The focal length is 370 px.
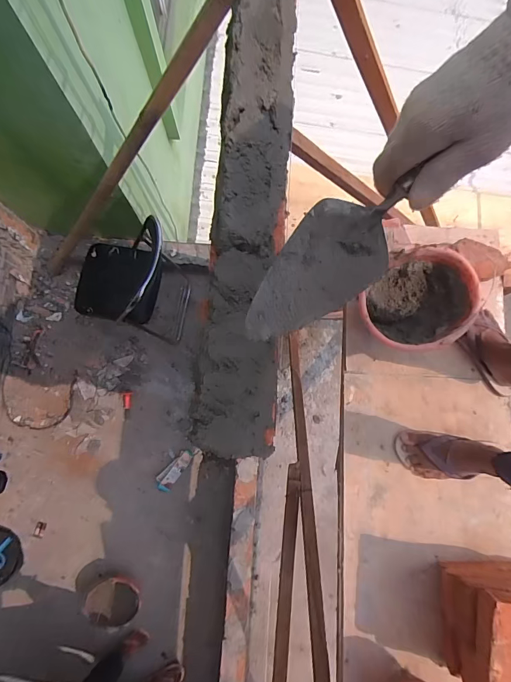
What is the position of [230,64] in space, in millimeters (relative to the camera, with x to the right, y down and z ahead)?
(-36, -397, 533)

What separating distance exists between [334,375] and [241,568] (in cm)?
108.9

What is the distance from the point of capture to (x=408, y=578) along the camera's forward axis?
855 mm

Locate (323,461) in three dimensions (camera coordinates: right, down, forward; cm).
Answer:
(36.9, 66.1, 203.5)

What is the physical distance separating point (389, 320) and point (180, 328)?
55.31 inches

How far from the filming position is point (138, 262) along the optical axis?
1.82 metres

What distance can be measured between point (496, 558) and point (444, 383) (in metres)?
0.40

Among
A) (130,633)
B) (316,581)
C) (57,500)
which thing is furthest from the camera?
(57,500)

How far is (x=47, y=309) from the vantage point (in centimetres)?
214.1

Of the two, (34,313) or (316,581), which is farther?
(34,313)

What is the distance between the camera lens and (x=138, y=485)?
2.02m

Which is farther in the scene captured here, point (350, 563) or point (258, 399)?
point (350, 563)

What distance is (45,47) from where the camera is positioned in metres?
1.06

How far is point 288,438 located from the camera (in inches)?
82.04

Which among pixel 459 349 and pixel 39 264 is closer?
pixel 459 349

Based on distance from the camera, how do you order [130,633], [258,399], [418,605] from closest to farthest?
1. [258,399]
2. [418,605]
3. [130,633]

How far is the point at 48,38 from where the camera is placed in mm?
1059

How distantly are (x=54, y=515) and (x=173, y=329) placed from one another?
1.18 meters

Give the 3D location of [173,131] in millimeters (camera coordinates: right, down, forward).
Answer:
(-530, -1348, 2400)

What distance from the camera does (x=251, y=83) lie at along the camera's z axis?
52.9 cm

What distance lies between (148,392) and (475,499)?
1666 mm

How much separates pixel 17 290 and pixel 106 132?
112.2 centimetres

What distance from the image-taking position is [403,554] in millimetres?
857
